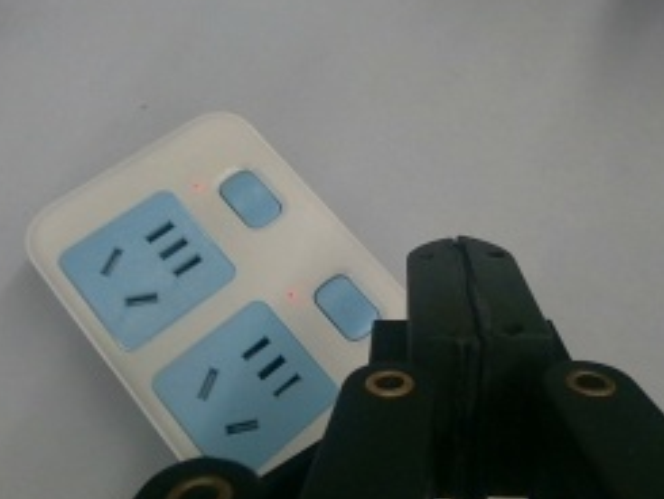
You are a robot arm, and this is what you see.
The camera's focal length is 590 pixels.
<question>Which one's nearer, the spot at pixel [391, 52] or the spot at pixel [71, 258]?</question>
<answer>spot at pixel [71, 258]</answer>
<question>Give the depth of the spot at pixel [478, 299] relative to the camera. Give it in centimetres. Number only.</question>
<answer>8.1</answer>
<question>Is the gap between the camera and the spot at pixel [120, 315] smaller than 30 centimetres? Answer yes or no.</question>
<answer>Yes</answer>
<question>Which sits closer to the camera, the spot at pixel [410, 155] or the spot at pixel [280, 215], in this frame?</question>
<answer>spot at pixel [280, 215]</answer>
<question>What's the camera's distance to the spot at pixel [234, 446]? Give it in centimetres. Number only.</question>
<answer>14.4</answer>
